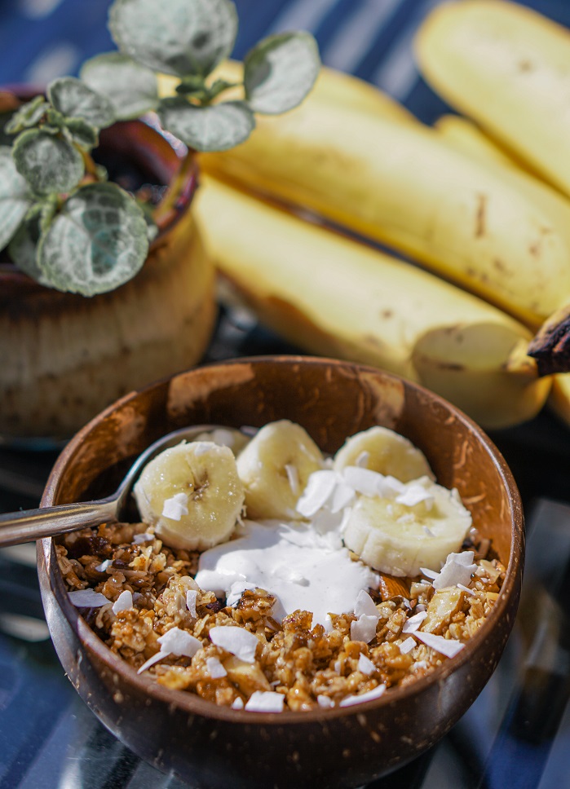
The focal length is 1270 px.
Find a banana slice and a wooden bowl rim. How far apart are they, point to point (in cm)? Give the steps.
Banana slice: pixel (408, 529), depth ≈ 33.5 cm
Wooden bowl rim: pixel (295, 716), depth ≈ 27.2 cm
Offset across the image ≈ 4.5 cm
Depth offset = 33.5 − 27.2 = 6.3 cm
Total distance = √(offset across the image² + depth offset²) = √(4.5² + 6.3²) = 7.7 cm
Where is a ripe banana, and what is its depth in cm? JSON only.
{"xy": [370, 306], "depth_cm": 40.8}
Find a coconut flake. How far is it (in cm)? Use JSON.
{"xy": [440, 643], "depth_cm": 30.0}
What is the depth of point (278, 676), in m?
0.297
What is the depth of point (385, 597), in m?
0.323
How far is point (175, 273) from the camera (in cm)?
38.4
